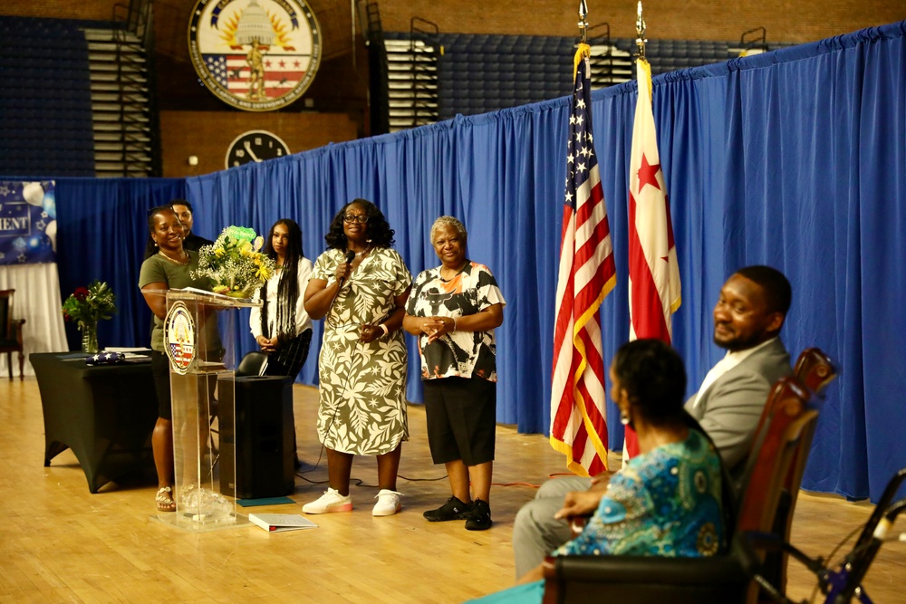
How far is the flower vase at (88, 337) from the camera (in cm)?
730.5
